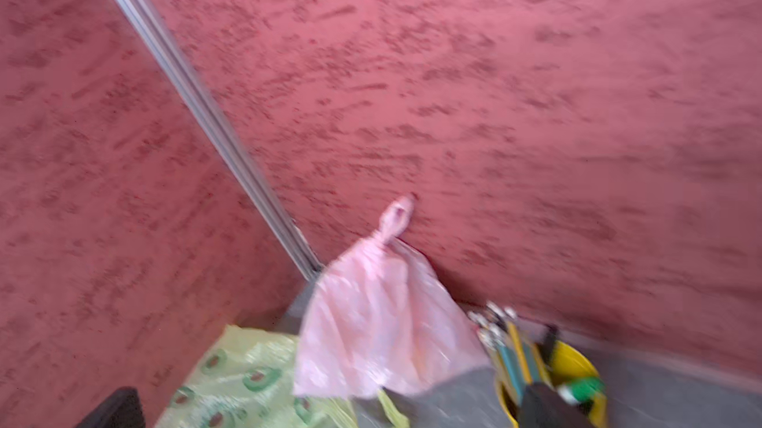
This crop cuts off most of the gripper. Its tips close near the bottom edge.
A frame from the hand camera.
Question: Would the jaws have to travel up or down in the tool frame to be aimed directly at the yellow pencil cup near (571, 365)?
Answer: Down.

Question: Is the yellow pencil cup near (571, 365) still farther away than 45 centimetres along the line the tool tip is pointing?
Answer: No.

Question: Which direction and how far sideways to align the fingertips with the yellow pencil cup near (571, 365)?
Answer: Right 0.256 metres.

